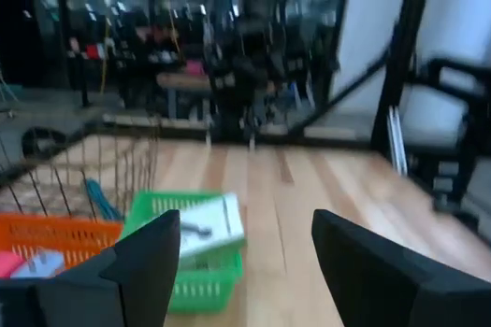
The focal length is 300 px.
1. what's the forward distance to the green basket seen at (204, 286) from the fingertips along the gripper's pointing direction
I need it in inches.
4.4 in
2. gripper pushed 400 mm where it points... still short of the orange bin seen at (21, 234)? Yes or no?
no
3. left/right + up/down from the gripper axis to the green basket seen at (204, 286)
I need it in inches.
left 1.0 in, down 4.9 in
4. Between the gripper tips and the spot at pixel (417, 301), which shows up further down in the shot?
the spot at pixel (417, 301)
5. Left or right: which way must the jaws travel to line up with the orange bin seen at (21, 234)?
left
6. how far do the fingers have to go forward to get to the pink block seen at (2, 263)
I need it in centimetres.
13.7 cm
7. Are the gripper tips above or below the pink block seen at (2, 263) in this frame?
above
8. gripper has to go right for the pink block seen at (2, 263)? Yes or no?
no
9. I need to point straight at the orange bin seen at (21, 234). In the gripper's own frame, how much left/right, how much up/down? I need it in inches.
left 8.8 in, down 4.6 in
